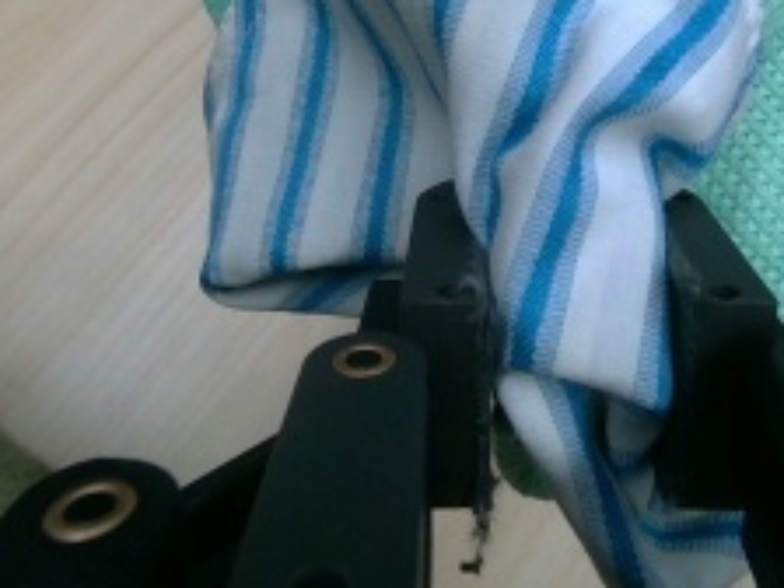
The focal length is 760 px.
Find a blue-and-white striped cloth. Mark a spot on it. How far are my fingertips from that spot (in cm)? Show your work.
Where the fingertips would meet: at (555, 236), depth: about 11.2 cm
Blue-and-white striped cloth: at (488, 33), depth: about 8.3 cm
Forward = object depth - fingertip depth = 8.3 - 11.2 = -2.9 cm
Right of the fingertips: about -1.0 cm
Down from the fingertips: about -2.4 cm
Total distance = sqrt(forward^2 + right^2 + down^2) = sqrt((-2.9)^2 + (-1.0)^2 + (-2.4)^2) = 3.9 cm
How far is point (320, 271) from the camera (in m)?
0.109
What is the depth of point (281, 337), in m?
0.262
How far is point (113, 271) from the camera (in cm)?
26.3
